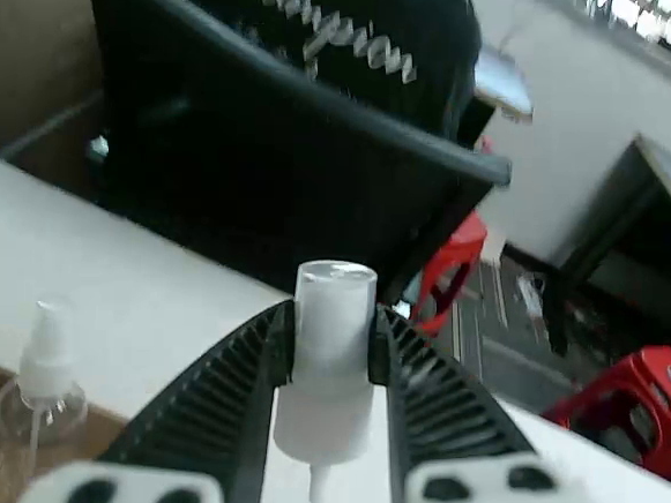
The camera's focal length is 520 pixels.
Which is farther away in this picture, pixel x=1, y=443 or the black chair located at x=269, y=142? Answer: The black chair located at x=269, y=142.
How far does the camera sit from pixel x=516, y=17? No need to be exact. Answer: Approximately 1.9 m.
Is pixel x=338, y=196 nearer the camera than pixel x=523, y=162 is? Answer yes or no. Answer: Yes.
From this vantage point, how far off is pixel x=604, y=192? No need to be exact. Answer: Approximately 2.2 m.
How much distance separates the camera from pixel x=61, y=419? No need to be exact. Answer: Approximately 0.3 m.
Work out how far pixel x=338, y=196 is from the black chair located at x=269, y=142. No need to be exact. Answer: Approximately 0.1 m.
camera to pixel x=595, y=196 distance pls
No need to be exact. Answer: Approximately 2.2 m.
